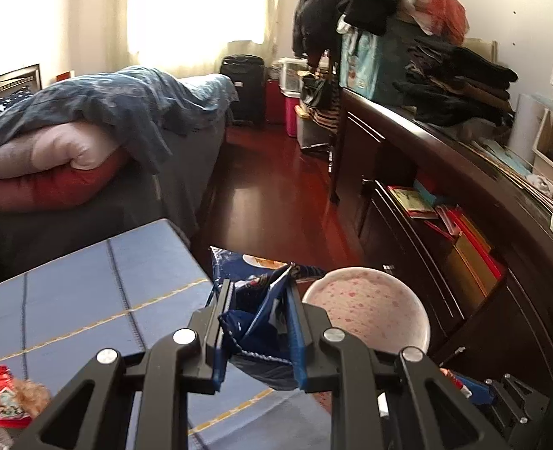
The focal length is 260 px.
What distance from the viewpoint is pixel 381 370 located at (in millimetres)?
64

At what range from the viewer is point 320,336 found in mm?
76

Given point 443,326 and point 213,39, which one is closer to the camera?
point 443,326

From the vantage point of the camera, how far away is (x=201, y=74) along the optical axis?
240.3 cm

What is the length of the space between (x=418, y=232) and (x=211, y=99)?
40.53 inches

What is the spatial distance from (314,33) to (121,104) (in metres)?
1.211

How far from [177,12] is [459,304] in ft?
10.516

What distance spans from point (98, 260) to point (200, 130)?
2.636ft

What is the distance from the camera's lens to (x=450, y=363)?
40.6cm

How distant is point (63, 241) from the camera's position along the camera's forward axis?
0.407 meters

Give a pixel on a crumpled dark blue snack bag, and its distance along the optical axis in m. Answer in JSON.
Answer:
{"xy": [233, 264], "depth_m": 0.131}

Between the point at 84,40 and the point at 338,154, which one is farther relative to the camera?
the point at 84,40

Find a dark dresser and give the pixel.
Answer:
[449, 202]

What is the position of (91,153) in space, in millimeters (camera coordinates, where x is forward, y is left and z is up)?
(326, 296, 115)

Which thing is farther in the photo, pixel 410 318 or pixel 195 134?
pixel 195 134

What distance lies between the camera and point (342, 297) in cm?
47.5

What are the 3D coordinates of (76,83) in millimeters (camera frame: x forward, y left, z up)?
(313, 361, 258)

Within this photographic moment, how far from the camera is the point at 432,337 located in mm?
506

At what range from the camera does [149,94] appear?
408 mm

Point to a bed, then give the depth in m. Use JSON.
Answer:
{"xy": [91, 130], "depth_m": 0.335}
